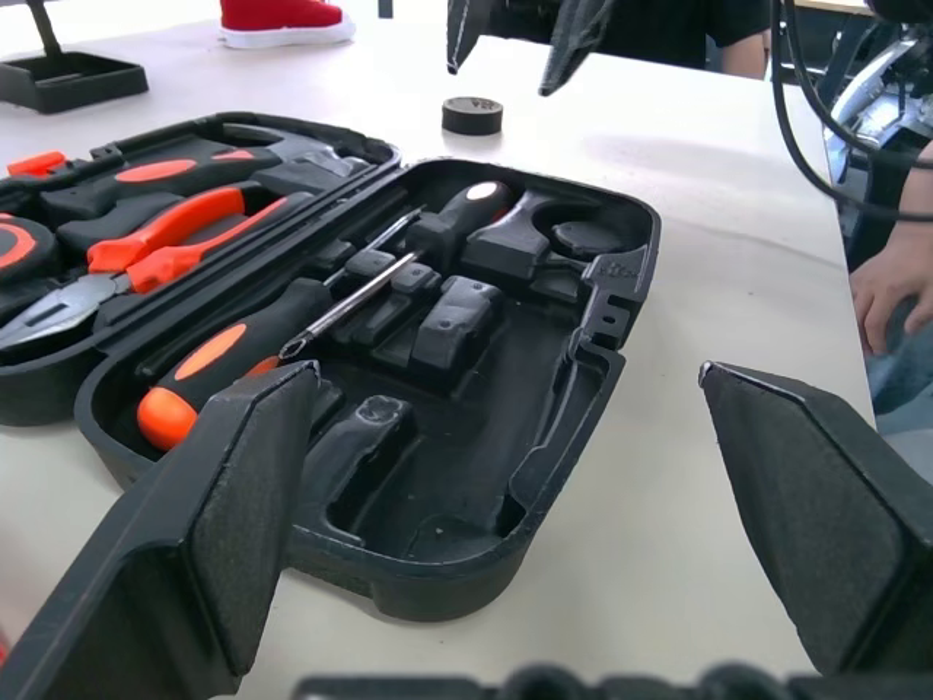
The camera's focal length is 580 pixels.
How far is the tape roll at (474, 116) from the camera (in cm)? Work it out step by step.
Physical size ≈ 4.8 cm
Opposite edges: (442, 116), (502, 116)
Apparent size = 502 - 442 = 60 px
Depth = focal length × physical size / apparent size = 580 × 4.8 / 60 = 46.4 cm
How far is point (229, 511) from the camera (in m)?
0.066
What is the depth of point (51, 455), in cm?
18.0
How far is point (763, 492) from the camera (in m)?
0.083
